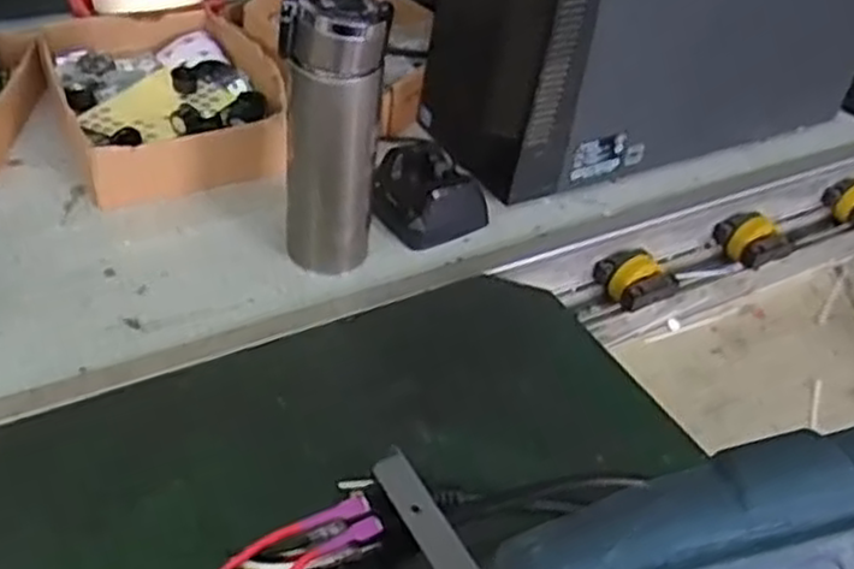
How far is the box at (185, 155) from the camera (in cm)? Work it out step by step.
Endpoints: (50, 99), (285, 99)
True span ≈ 21.7 cm
Span in pixels = 285 - 50 = 235 px
Focal length ≈ 870 px
Distance = focal length * true span / span in pixels = 870 * 21.7 / 235 = 80.3 cm
